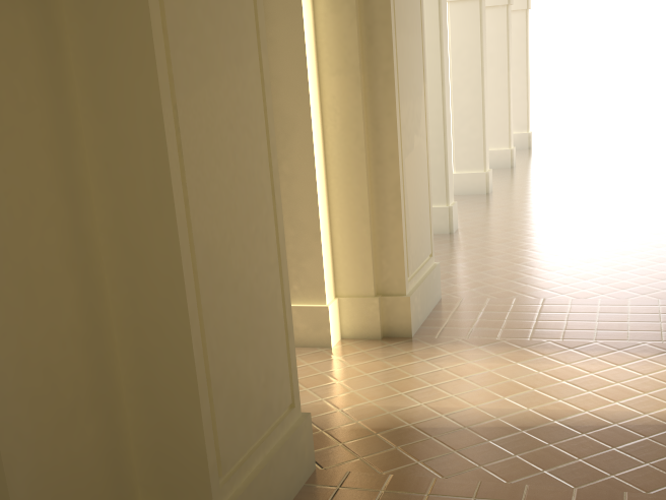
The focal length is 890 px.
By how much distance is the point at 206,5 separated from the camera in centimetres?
472

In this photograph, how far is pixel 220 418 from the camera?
4.78 metres

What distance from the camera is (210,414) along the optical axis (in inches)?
183

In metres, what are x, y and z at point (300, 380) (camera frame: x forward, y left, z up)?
(7.88, 0.30, -1.17)

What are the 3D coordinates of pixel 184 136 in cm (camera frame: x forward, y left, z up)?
(445, 74, 55)

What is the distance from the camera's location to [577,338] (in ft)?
27.7

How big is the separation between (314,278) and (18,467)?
16.5 feet

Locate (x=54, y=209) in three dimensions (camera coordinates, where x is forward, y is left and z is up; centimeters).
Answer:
(416, 130, 18)

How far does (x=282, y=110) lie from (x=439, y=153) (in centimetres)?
571

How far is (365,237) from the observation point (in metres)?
8.74

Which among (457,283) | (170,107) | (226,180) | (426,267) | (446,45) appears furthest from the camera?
(446,45)

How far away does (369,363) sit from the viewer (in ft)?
26.9

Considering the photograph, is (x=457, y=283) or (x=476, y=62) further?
(x=476, y=62)

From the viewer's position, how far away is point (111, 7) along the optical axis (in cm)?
422

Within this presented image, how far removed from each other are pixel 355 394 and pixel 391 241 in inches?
75.1

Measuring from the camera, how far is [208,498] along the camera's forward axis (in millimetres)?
4666

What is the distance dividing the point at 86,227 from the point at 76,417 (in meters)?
0.94

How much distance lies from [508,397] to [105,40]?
4.36 meters

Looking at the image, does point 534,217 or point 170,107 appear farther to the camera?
point 534,217

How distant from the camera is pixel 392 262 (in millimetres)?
8824

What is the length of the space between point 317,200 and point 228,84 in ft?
11.8

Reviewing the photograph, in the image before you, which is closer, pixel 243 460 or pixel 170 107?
pixel 170 107

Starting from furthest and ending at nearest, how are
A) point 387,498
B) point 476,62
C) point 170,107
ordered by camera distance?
point 476,62 → point 387,498 → point 170,107
